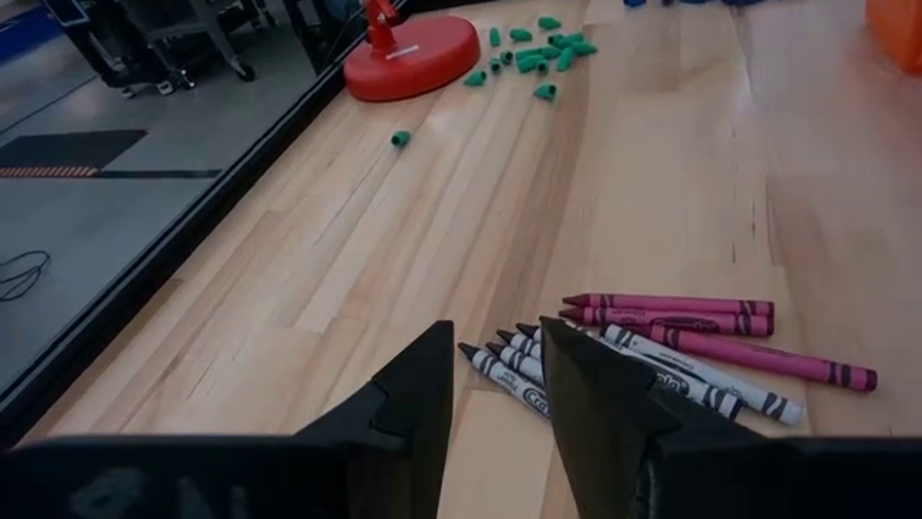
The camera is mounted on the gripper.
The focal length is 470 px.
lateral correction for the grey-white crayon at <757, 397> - Right.
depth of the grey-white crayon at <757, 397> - 18.2 centimetres.
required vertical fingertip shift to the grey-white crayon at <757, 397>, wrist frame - Down 5.6 centimetres.
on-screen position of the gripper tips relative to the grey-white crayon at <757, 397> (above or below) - Above.
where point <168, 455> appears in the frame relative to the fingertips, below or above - Below.
